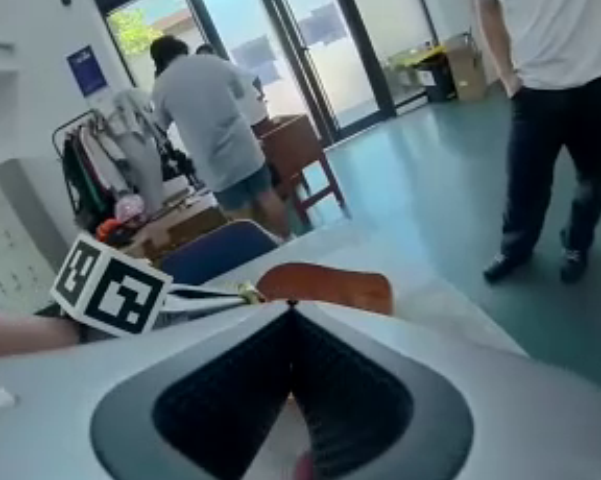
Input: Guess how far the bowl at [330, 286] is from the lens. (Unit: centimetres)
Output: 51.9 cm
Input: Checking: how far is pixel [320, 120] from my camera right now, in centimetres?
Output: 336.5 cm
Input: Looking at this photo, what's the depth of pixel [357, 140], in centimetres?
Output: 339.0 cm
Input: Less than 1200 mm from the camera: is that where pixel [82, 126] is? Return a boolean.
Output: False
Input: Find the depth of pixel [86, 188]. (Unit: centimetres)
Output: 252.4 cm
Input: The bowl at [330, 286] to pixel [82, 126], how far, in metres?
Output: 2.962 m
